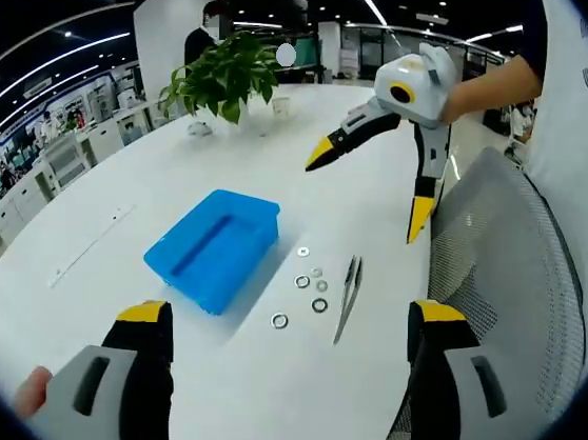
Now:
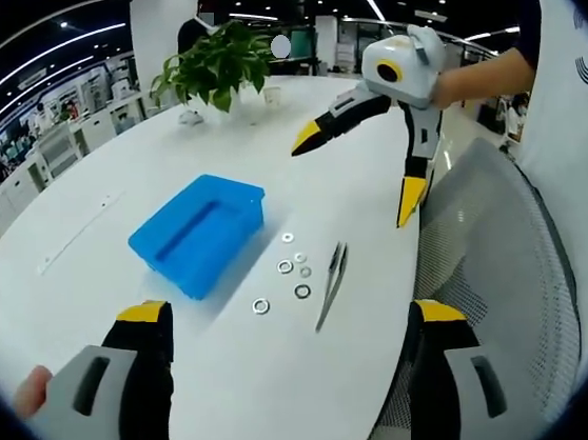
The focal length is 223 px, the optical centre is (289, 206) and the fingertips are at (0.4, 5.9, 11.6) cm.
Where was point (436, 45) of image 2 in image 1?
[448, 66]
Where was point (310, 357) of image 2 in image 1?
[328, 368]
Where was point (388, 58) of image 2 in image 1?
[401, 80]
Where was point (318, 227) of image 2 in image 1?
[333, 242]
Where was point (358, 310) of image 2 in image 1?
[374, 322]
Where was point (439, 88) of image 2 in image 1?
[448, 105]
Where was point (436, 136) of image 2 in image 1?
[445, 153]
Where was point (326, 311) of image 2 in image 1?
[343, 324]
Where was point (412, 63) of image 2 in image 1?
[424, 85]
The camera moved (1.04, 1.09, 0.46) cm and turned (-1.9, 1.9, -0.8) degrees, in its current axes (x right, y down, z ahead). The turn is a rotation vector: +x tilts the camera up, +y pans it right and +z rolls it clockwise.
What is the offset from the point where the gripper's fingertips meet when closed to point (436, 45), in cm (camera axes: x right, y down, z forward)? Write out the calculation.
In image 1: (448, 66)
Lens distortion: too large to triangulate
Depth ~ 13.0 cm
Right of the camera ~ 13.6 cm
Down from the camera ~ -14.8 cm
From the fingertips = (right, down, depth) - fingertips = (13.6, -14.8, 13.0) - (0.4, 5.9, 11.6) = (13.2, -20.7, 1.4) cm
Between the fingers? no
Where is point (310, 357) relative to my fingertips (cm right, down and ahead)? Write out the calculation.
In image 1: (328, 368)
Lens distortion: too large to triangulate
Depth ~ 18.1 cm
Right of the camera ~ 2.1 cm
Down from the camera ~ 14.8 cm
From the fingertips = (right, down, depth) - fingertips = (2.1, 14.8, 18.1) - (0.4, 5.9, 11.6) = (1.7, 8.9, 6.5) cm
Between the fingers? no
